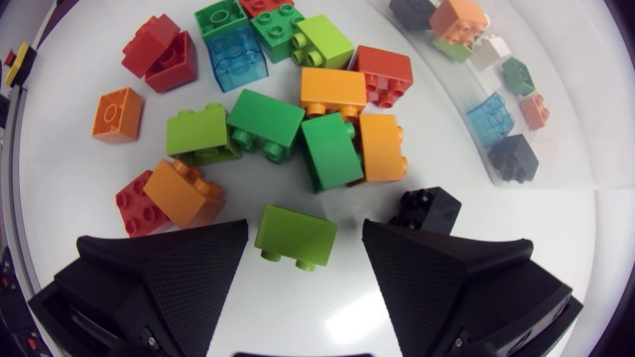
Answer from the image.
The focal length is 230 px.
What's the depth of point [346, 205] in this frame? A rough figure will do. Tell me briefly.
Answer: Its depth is about 12 centimeters.
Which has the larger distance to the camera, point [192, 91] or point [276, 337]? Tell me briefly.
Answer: Point [192, 91], by depth.
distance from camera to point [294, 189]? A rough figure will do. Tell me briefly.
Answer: Roughly 12 centimeters.
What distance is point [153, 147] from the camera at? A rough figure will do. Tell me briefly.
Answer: Depth: 12 centimeters.
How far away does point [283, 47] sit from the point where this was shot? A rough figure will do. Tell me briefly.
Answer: 12 centimeters.
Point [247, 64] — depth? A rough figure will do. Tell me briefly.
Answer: 12 centimeters.
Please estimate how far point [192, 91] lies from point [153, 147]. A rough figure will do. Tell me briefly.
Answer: I get 4 centimeters.
